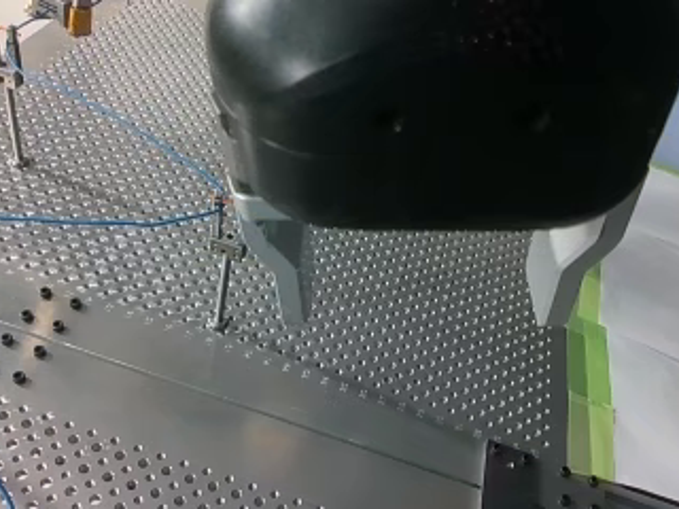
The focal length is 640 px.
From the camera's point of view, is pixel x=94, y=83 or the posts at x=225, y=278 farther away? Pixel x=94, y=83
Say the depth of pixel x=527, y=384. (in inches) ~27 in
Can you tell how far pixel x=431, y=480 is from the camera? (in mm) ~581 mm
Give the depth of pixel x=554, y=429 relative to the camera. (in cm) ~65 cm
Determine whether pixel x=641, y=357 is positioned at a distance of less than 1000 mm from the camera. Yes
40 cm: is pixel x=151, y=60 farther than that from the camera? Yes
